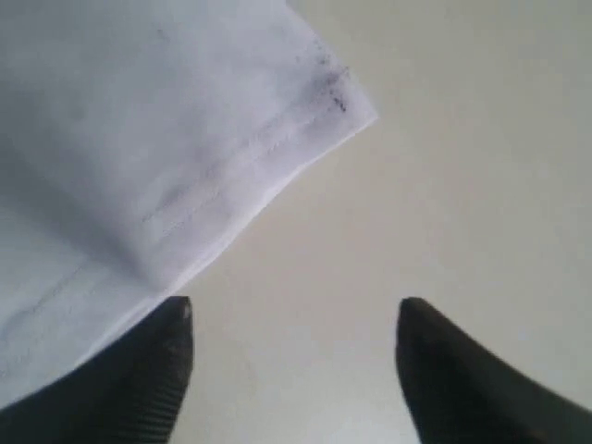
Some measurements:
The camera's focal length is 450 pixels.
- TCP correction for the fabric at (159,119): 4.4 cm left / 4.5 cm up
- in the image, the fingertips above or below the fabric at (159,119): below
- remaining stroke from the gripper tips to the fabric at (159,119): 5.2 cm
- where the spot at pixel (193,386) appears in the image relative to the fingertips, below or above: below
